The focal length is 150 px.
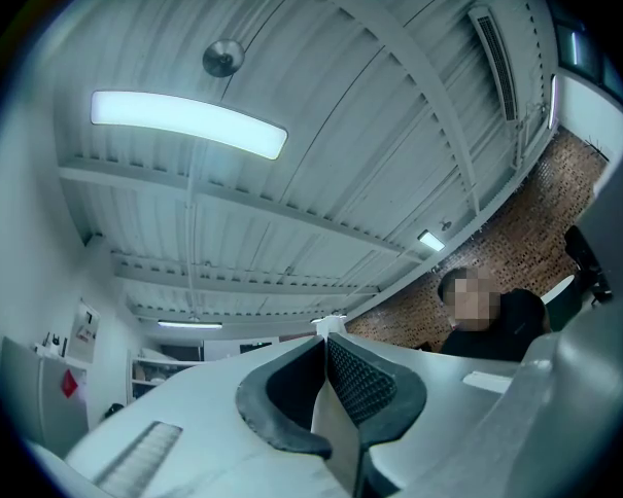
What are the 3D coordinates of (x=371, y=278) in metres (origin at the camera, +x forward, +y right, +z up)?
(3.387, 1.377, -0.678)

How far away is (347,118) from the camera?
0.989m

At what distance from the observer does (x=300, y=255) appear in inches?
84.95

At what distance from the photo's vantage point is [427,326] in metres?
2.721

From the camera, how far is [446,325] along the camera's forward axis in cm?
240.1

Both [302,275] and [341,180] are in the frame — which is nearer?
[341,180]

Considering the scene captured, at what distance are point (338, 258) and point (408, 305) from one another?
239.8 cm

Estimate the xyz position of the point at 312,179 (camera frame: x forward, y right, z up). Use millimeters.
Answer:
(1349, 6, 637)

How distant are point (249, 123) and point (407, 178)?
5.607 ft

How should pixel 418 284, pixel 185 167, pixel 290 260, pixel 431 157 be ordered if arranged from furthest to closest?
pixel 418 284, pixel 290 260, pixel 431 157, pixel 185 167

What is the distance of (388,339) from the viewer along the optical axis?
340.0 centimetres

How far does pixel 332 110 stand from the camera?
3.037ft

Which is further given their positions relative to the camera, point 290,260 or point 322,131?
point 290,260

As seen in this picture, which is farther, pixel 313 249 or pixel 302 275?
pixel 302 275

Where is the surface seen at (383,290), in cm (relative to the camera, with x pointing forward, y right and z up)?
(389.2, 196.3, -114.0)

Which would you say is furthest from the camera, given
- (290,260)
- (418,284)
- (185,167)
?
(418,284)

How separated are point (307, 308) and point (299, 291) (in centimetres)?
141.7

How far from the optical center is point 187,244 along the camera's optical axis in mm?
1206

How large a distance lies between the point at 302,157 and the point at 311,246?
1138 millimetres

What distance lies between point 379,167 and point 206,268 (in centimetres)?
239.7

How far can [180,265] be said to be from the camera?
1694 mm

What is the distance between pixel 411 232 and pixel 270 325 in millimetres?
3963

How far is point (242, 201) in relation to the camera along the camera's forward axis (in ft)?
3.877
